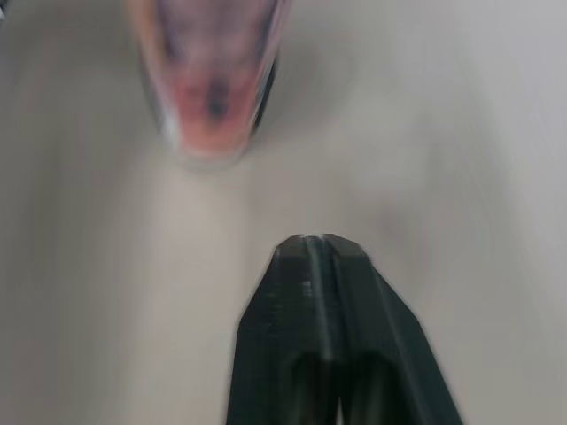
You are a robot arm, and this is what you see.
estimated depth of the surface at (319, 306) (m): 0.063
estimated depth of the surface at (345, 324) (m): 0.061
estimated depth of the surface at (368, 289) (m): 0.066
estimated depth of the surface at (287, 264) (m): 0.071
